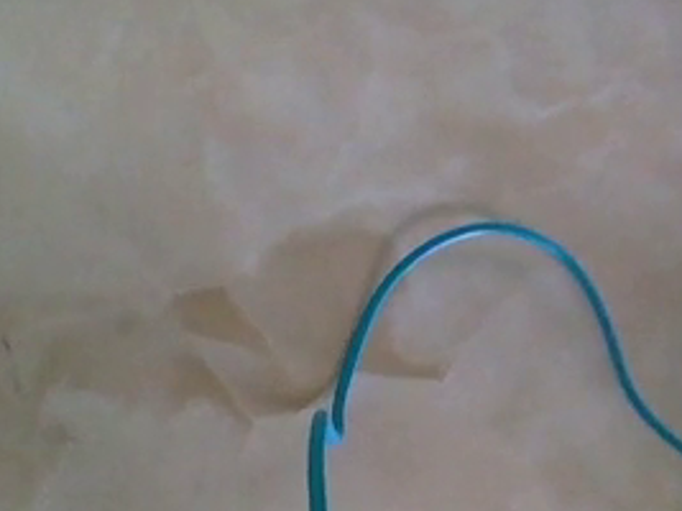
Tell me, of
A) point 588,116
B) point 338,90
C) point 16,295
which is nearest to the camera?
point 16,295

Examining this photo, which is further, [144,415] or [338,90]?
[338,90]

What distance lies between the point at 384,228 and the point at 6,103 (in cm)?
6.0

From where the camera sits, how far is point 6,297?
13.2cm

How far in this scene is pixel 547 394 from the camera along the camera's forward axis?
6.70 inches

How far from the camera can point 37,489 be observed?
0.13m

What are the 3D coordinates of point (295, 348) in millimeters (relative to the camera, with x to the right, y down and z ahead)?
(-7, 14, 150)

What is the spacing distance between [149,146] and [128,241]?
15 mm

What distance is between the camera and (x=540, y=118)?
0.596 ft

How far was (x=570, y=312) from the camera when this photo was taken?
176mm

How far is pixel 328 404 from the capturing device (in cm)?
15.1

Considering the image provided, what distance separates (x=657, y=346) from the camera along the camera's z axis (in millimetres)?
184

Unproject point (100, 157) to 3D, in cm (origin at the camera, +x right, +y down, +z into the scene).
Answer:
(-3.4, -1.4, 14.2)

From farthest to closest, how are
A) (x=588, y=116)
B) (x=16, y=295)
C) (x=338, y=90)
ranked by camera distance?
(x=588, y=116) > (x=338, y=90) > (x=16, y=295)

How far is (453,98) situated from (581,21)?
3.5cm

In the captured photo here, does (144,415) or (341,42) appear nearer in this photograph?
(144,415)

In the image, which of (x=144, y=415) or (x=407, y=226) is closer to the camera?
(x=144, y=415)

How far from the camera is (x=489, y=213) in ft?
0.56

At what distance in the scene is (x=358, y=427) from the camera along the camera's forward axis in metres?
0.15

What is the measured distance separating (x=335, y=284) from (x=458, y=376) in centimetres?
2.6

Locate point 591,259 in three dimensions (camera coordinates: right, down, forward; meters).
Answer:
(0.044, 0.001, 0.180)

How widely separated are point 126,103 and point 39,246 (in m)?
0.03
